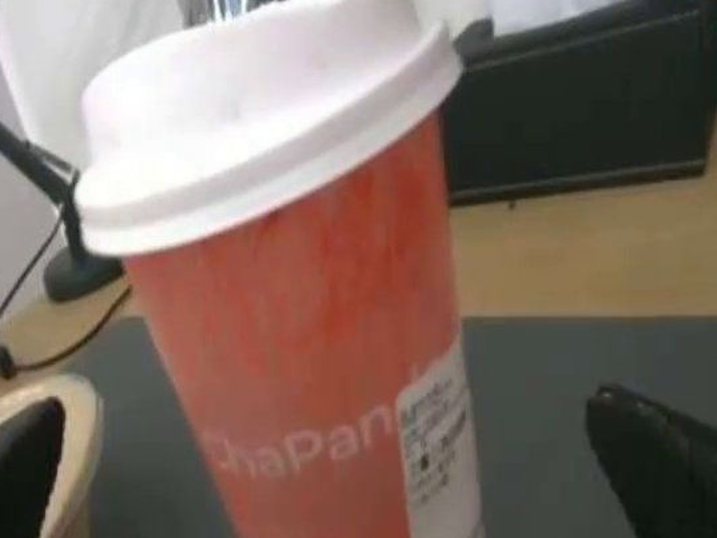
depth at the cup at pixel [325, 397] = 132 millimeters.
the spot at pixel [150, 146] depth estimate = 118 millimeters.
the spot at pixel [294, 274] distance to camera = 119 millimeters.
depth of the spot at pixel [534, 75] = 536 millimeters.
